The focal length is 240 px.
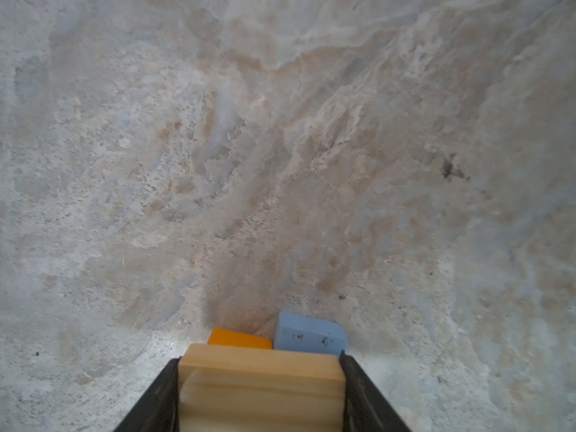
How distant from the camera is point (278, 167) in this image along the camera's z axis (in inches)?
4.47

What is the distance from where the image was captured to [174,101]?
0.363 feet

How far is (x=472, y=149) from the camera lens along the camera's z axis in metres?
0.118

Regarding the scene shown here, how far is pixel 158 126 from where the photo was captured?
11.0cm

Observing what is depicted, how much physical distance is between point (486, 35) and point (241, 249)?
13.5cm

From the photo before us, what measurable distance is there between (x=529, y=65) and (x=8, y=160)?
239mm

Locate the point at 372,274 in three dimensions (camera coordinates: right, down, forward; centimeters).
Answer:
(3.8, 2.6, 11.6)

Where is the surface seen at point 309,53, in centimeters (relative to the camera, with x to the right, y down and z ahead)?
(0.8, -6.7, 11.4)

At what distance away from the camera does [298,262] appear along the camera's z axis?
4.50 inches

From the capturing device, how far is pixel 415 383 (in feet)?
0.387

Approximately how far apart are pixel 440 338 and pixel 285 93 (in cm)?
12.7

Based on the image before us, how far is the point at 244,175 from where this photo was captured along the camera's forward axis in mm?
113

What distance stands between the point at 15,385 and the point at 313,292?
16.4cm

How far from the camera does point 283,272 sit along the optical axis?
11.4 cm

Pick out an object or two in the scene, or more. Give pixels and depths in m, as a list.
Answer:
- tan block (260, 385): 0.069 m
- blue block (310, 335): 0.100 m
- yellow block (239, 338): 0.106 m
